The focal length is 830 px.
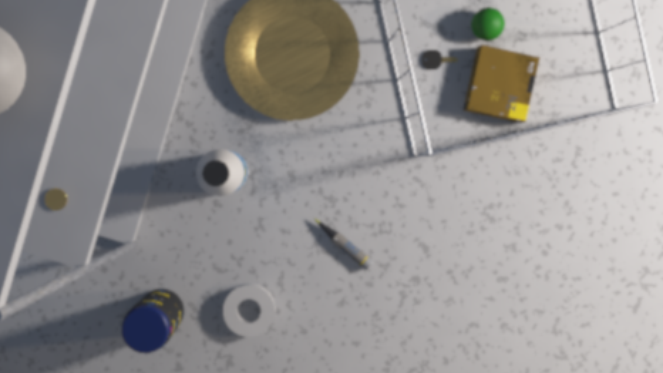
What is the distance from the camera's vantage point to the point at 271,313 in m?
1.078

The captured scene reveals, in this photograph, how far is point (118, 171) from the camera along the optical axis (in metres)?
1.066

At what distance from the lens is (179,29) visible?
1065 millimetres

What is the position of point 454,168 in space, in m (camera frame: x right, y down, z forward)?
(0.163, -0.023, 1.104)

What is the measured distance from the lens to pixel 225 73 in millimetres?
1086

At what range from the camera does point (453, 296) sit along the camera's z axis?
43.67 inches

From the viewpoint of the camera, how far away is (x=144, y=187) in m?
1.068

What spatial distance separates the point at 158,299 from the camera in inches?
39.47

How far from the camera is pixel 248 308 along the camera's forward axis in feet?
3.595

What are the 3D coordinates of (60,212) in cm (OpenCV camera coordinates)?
(-27.2, 2.7, 81.7)

